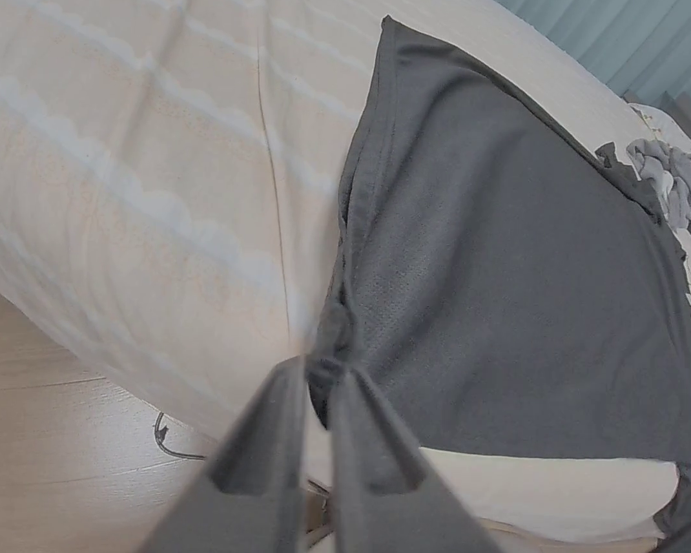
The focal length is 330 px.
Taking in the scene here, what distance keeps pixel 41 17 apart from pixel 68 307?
0.710 ft

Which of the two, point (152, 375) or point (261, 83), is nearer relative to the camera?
point (152, 375)

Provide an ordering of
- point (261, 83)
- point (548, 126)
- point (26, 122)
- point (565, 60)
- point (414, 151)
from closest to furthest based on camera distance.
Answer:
point (26, 122), point (261, 83), point (414, 151), point (548, 126), point (565, 60)

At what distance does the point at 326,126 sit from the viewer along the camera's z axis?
0.695 feet

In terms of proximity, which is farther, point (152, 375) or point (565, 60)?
point (565, 60)

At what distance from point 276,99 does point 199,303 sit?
0.14 metres

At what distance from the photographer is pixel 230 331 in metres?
0.15

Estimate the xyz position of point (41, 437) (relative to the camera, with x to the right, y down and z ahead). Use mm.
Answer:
(-417, 260, 361)

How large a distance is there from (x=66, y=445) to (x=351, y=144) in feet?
1.80

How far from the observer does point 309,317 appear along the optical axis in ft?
0.52

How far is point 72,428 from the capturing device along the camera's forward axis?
388mm

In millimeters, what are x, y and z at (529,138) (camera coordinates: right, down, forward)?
(200, -136, 313)

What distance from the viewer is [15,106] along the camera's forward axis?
118 mm

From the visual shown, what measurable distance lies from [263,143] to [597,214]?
0.34 meters

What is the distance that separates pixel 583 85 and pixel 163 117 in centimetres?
104.2

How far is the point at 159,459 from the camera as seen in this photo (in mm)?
435

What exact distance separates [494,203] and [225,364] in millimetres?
212

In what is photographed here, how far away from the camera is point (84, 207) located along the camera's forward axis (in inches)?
5.08

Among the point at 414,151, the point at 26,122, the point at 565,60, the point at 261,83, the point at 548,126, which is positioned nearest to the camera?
the point at 26,122

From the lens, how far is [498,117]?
0.31 m

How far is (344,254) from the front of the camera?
0.533 feet

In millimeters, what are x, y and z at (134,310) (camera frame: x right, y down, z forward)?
(-96, 20, 140)

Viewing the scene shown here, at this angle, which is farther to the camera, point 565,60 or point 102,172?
point 565,60
